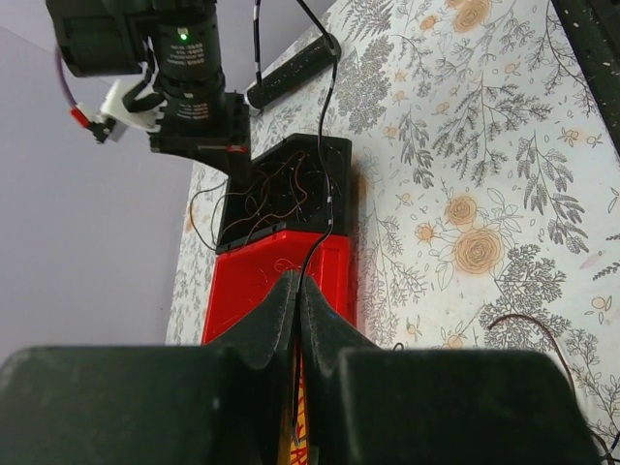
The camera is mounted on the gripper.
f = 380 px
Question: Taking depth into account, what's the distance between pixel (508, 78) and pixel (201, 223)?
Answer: 57.2 cm

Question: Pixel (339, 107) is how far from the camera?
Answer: 52.1 cm

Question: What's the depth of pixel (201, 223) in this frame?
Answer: 74.8 cm

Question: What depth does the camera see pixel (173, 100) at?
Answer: 34.7 cm

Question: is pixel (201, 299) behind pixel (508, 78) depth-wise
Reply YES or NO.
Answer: YES

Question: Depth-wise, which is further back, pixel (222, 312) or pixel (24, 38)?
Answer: pixel (24, 38)

